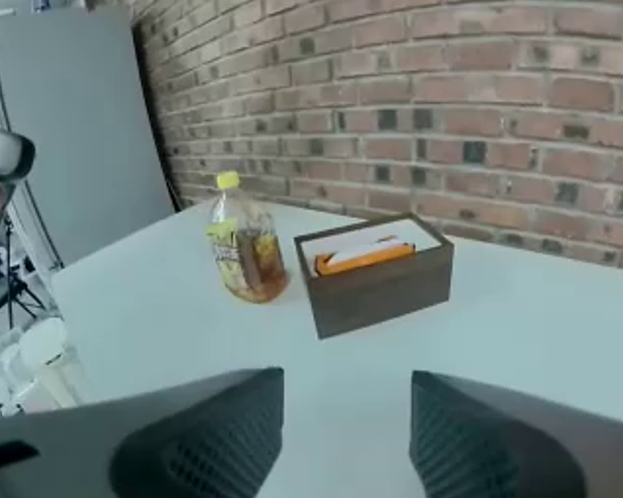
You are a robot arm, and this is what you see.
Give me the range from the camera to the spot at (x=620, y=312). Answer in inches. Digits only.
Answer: 11.5
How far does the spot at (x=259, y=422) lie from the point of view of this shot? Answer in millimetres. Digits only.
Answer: 104
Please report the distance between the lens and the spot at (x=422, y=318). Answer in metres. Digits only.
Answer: 0.391
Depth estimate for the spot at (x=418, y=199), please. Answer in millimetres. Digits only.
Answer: 601
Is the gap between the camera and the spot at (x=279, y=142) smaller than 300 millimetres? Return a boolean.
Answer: False
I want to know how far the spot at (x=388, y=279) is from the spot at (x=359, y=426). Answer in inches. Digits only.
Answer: 6.9
